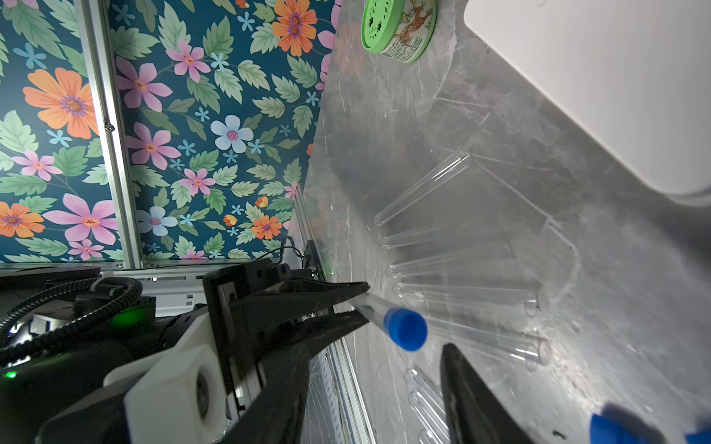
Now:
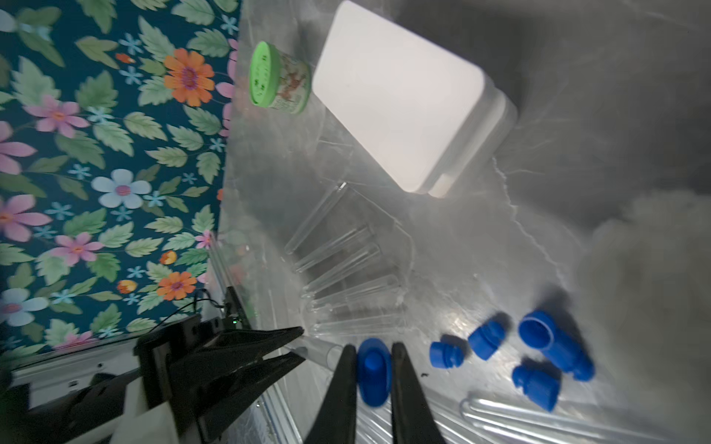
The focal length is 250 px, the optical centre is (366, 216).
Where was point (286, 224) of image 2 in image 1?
[378, 192]
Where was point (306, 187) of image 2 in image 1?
[410, 153]
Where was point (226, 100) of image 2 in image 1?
[325, 50]
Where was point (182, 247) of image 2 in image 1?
[273, 194]
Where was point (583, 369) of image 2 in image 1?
out of view
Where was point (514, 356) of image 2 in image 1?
out of view
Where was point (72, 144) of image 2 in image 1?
[198, 88]
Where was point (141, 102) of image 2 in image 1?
[252, 50]
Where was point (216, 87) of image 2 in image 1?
[317, 35]
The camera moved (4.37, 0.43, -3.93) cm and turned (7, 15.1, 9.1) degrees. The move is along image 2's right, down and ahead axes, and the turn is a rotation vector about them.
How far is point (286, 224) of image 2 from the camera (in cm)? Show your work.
Same point in image 1: (378, 192)
Lens distortion: small
With the camera's turn undone = (378, 192) rotated by (-7, -15.1, -9.1) degrees = (310, 226)
Disparity in x = 310 - 286 = 24 px
Pixels from centre = 310 - 366 = -56 px
Depth = (focal length × move right - pixels from centre × move ahead) / disparity = (250 × 4.37 - (-56) × (-3.93)) / 24 = (1092.5 - 220.08) / 24 = 872.42 / 24 = 36.4 cm
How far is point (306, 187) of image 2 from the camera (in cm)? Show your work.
Same point in image 1: (410, 153)
Lens distortion: small
With the camera's turn undone = (410, 153) rotated by (-7, -15.1, -9.1) degrees = (336, 184)
Disparity in x = 336 - 306 = 30 px
Pixels from centre = 336 - 366 = -30 px
Depth = (focal length × move right - pixels from centre × move ahead) / disparity = (250 × 4.37 - (-30) × (-3.93)) / 30 = (1092.5 - 117.9) / 30 = 974.6 / 30 = 32.5 cm
